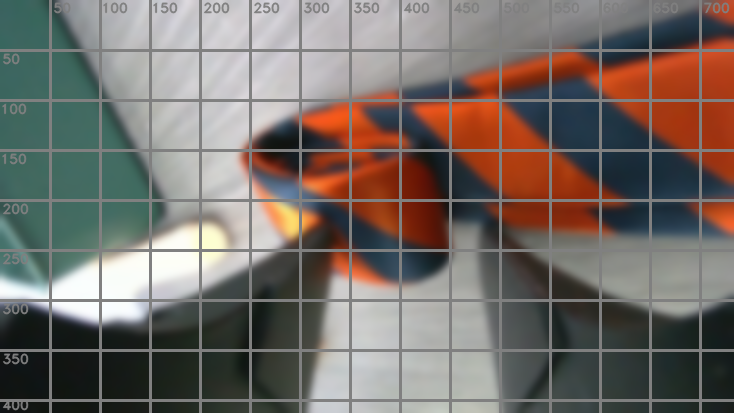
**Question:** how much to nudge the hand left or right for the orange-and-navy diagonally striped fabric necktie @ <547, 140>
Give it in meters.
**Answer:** 0.039 m right

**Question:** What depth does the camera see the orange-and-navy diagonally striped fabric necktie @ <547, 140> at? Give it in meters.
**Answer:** 0.115 m

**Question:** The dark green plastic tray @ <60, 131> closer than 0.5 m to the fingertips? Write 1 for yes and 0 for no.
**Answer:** 1

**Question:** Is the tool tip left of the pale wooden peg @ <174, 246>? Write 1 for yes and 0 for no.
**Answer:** 0

